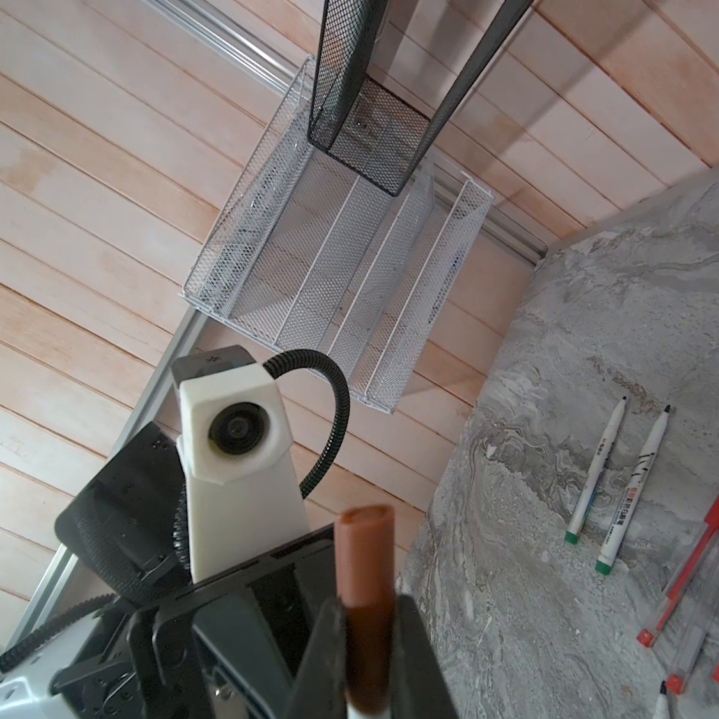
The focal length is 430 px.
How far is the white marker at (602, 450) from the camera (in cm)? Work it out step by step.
Physical size ~ 13.2 cm
Edge pixels: (569, 543), (622, 397)
Size in pixels = sqrt((622 - 569)**2 + (543 - 397)**2) = 155 px
Distance from the camera = focal length * physical size / size in pixels = 430 * 13.2 / 155 = 36.6 cm
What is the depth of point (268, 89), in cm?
66.0
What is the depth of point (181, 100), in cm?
63.7
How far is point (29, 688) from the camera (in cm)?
23.8
